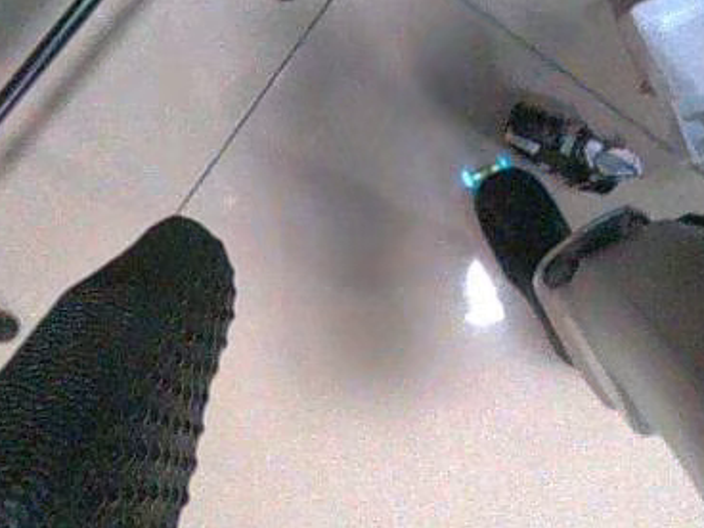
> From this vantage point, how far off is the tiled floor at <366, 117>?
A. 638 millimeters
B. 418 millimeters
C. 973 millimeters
A
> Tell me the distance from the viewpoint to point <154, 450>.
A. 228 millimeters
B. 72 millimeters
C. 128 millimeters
B
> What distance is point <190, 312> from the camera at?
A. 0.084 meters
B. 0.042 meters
A
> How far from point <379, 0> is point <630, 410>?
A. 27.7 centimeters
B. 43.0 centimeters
B
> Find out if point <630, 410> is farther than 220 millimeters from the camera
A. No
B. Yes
B
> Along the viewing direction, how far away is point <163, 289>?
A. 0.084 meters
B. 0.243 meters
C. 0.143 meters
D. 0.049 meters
A
